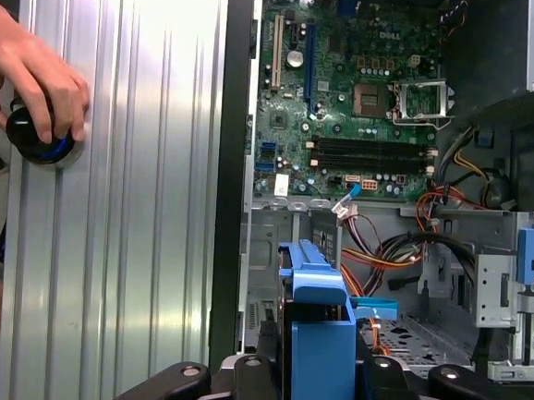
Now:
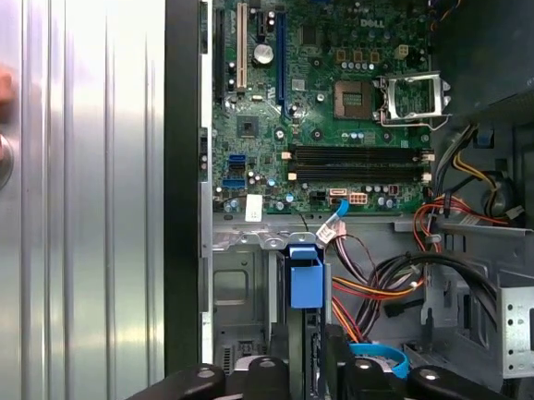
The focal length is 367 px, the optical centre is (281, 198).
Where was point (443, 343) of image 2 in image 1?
[437, 313]
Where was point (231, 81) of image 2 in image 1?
[267, 81]
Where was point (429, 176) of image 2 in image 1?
[432, 169]
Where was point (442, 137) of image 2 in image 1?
[447, 136]
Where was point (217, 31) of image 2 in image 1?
[261, 39]
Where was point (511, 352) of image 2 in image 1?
[484, 306]
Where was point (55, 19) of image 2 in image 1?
[125, 24]
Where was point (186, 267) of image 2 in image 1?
[232, 217]
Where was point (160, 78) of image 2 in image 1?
[207, 75]
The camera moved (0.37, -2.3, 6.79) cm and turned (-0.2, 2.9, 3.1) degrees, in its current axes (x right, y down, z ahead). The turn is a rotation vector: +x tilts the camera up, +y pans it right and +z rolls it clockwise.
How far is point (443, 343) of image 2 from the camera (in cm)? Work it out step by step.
Match in image 1: (437, 313)
Lens distortion: small
With the camera's turn undone = (437, 313) rotated by (0.2, -2.9, -3.1) degrees = (421, 301)
Disparity in y = 301 - 343 = -42 px
Pixels from centre = 301 - 198 = 103 px
Depth = (focal length × move down - pixels from centre × move ahead) / disparity = (367 × (-2.3) - 103 × 6.79) / (-42) = (-844.1 - 699.37) / (-42) = -1543.47 / (-42) = 36.7 cm
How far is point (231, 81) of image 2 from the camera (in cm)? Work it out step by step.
Match in image 1: (267, 81)
Lens distortion: small
With the camera's turn undone = (267, 81) rotated by (0.2, -2.9, -3.1) degrees = (242, 81)
Disparity in x = 242 - 231 = 11 px
Pixels from centre = 242 - 281 = -39 px
Depth = (focal length × move right - pixels from centre × move ahead) / disparity = (367 × 0.37 - (-39) × 6.79) / 11 = (135.79 - (-264.81)) / 11 = 400.6 / 11 = 36.4 cm
